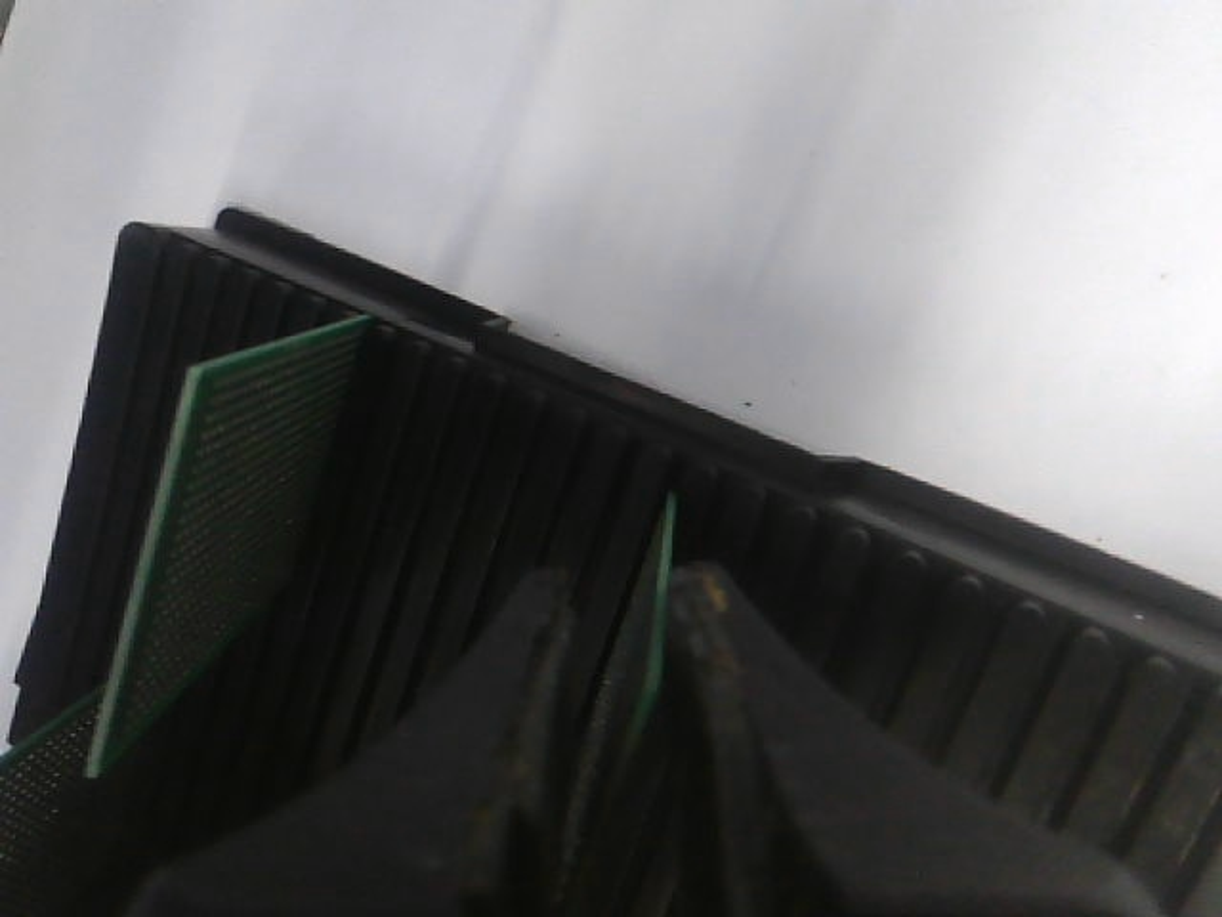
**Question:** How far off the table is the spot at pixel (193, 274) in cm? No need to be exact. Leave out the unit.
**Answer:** 4

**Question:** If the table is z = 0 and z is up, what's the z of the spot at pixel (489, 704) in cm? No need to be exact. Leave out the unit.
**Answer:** 12

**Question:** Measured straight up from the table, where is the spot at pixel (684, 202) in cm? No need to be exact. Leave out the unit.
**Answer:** 0

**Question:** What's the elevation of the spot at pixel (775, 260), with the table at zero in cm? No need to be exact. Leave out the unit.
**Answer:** 0

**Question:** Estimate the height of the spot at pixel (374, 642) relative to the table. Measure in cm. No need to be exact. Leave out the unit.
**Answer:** 3

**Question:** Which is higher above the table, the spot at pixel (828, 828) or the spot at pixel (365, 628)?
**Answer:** spot at pixel (828, 828)

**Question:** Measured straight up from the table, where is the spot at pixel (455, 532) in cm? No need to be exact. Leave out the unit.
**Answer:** 3

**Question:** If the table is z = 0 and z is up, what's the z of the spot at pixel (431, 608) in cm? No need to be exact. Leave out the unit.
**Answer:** 3

